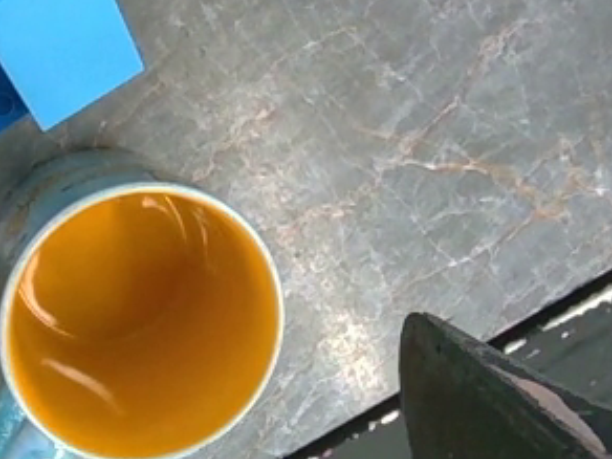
The depth at the point at <476, 430> is 12 cm.
The depth at the point at <445, 105> is 41 cm.
The depth at the point at <594, 126> is 43 cm.
The depth at the point at <399, 279> is 41 cm.
The depth at the point at <277, 45> is 37 cm.
The depth at the point at <445, 45> is 40 cm.
distance from the point at <476, 430> to the point at <399, 279> is roughly 29 cm
